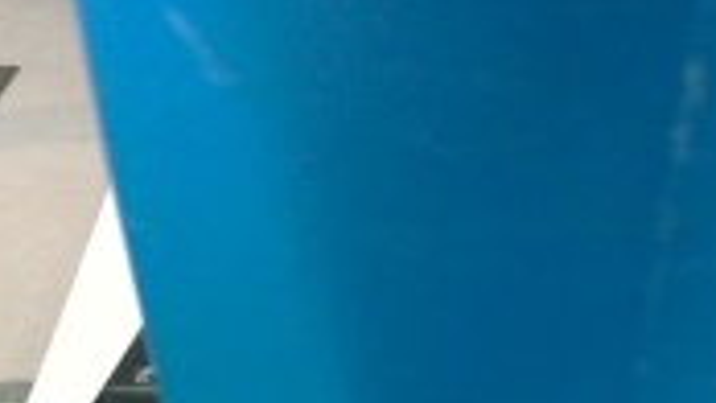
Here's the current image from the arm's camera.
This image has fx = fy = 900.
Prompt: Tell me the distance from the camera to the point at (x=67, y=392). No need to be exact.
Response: 240 millimetres

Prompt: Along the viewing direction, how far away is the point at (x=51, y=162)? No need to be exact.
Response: 1408 millimetres

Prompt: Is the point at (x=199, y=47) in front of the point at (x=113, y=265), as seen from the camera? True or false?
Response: True

